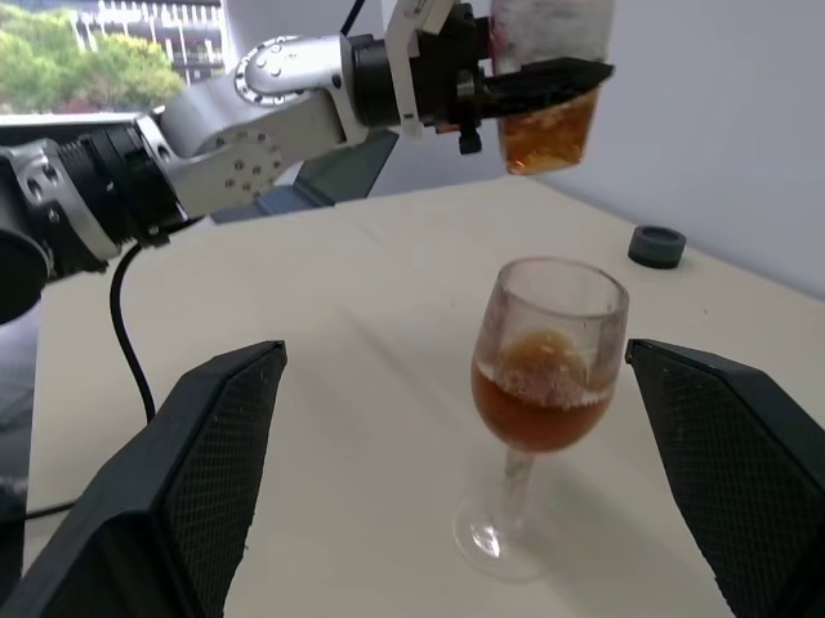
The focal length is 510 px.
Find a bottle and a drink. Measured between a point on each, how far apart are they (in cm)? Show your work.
Bottle: pixel (531, 31), depth ≈ 25.3 cm
Drink: pixel (534, 398), depth ≈ 21.7 cm
Difference in the image plane ≈ 17.9 cm
Depth difference = 25.3 - 21.7 = 3.6 cm
Straight-line distance = √(difference in the image plane² + depth difference²) = √(17.9² + 3.6²) = 18.3 cm
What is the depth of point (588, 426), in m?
0.228
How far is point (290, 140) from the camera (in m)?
0.276
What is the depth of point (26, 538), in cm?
29.2
